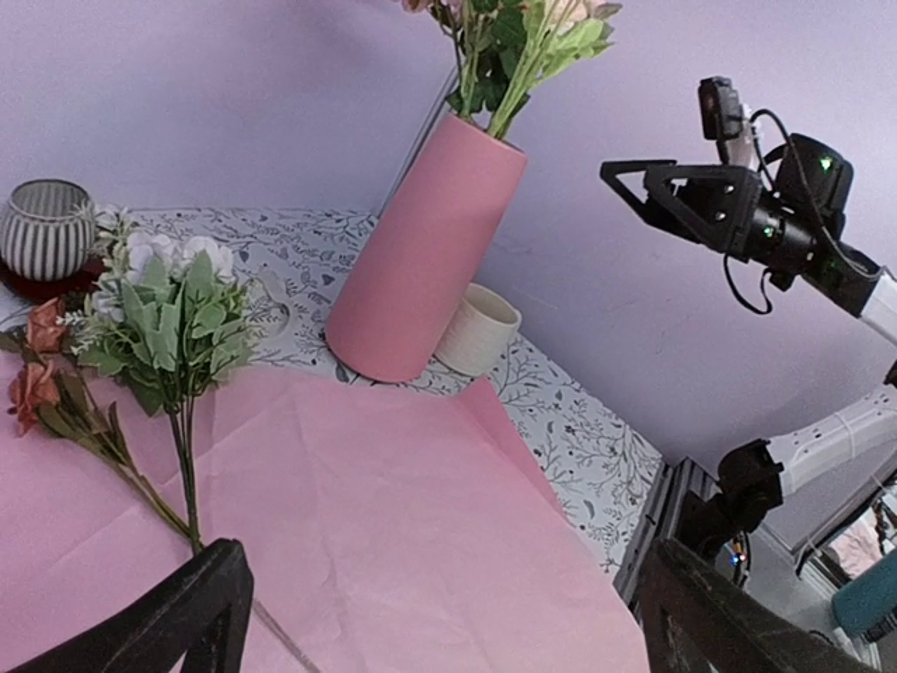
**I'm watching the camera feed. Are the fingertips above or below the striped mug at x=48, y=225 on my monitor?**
below

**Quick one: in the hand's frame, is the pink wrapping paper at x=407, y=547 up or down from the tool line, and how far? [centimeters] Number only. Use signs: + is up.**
-21.5

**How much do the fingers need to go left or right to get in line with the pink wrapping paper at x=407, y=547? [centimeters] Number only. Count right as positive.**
-3.0

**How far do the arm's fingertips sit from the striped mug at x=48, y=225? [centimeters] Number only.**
42.4

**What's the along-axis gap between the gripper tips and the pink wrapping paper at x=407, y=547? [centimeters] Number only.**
17.7

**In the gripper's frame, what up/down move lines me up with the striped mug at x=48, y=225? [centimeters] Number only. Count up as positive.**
3.7

